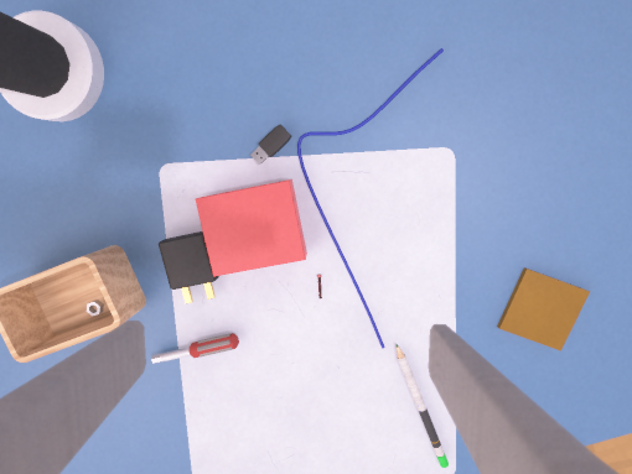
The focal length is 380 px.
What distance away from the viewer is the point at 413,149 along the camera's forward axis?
0.34m

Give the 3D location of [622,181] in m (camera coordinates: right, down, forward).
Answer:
(0.273, -0.050, 0.345)

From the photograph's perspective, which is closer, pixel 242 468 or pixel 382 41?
pixel 382 41

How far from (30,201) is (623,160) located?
1.793 feet

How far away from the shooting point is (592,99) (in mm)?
333

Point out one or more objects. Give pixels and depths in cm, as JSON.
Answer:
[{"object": "nut", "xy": [92, 310], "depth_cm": 37.4}, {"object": "tray", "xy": [66, 303], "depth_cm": 37.7}, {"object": "charger", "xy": [187, 264], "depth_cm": 34.9}, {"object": "screwdriver", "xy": [201, 348], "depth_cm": 36.7}, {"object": "pen", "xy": [421, 407], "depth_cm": 37.9}, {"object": "plug", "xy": [272, 144], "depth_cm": 33.6}]

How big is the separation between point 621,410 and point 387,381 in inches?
8.94

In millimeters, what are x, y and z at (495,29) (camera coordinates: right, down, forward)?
(153, -178, 324)

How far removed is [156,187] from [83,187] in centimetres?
7.0

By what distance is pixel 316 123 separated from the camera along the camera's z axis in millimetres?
342

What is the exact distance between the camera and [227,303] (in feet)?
1.23

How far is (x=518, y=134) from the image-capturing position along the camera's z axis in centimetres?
34.0

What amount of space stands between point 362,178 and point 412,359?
0.597 feet

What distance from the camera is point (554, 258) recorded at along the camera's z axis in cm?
35.9

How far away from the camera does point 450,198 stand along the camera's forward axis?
0.35 meters

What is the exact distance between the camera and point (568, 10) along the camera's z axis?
0.32 metres

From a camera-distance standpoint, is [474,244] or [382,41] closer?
[382,41]
